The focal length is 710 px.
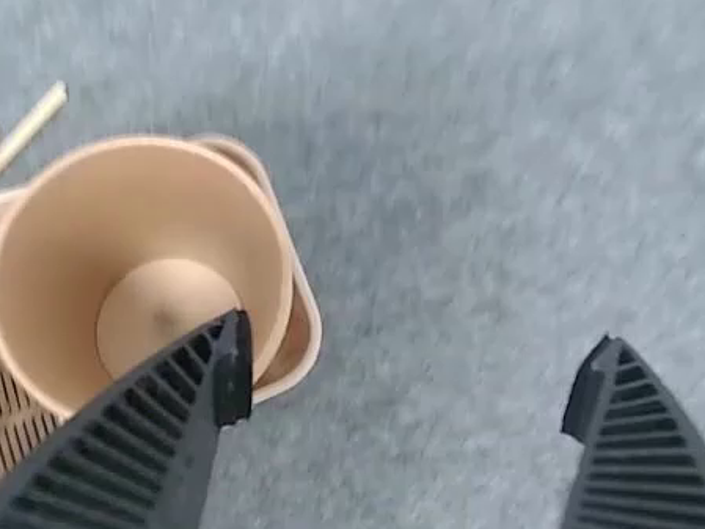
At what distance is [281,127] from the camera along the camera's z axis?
0.376 m

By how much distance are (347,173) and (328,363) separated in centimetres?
10.2

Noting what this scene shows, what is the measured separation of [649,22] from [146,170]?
383 mm

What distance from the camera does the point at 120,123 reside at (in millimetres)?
355

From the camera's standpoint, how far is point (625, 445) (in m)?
0.099

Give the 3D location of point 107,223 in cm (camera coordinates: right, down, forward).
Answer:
(-7.2, -1.2, 20.5)

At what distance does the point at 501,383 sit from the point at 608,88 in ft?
0.641

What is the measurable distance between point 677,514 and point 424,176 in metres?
0.312

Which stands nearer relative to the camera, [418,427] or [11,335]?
[11,335]

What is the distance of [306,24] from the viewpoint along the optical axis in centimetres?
39.6

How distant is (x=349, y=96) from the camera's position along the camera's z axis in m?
0.391

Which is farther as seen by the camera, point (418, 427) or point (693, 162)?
point (693, 162)

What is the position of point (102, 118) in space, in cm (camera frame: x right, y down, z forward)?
(-12.8, -7.5, 35.4)

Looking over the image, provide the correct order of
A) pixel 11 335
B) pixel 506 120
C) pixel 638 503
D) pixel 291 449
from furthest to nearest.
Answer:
pixel 506 120 > pixel 291 449 > pixel 11 335 > pixel 638 503

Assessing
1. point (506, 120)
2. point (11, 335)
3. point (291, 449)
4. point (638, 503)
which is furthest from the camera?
point (506, 120)

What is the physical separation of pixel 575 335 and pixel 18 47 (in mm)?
328

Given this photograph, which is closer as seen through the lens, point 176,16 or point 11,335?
point 11,335

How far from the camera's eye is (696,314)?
407 mm

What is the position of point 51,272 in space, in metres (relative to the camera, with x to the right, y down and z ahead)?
(-0.084, 0.002, 0.193)

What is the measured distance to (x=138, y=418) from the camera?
101 millimetres

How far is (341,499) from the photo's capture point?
1.099 ft

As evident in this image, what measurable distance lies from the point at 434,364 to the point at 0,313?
0.237 m

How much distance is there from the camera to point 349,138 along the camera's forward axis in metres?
0.385
